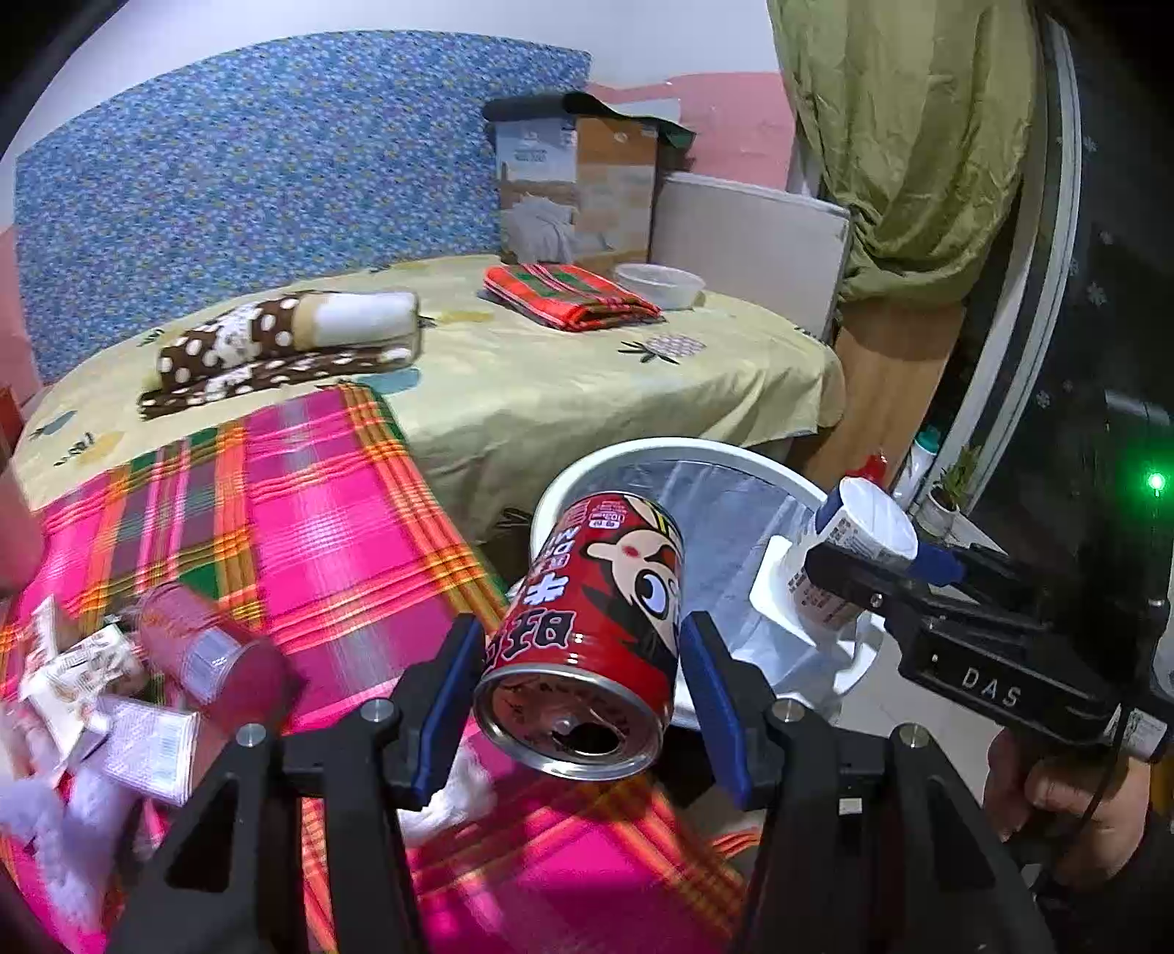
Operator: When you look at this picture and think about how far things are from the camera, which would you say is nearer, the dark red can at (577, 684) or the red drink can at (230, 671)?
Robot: Closer: the dark red can
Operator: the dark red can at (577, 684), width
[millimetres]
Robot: Around 43 millimetres, I'd say.
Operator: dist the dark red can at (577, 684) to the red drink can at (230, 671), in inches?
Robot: The distance is about 5.6 inches.
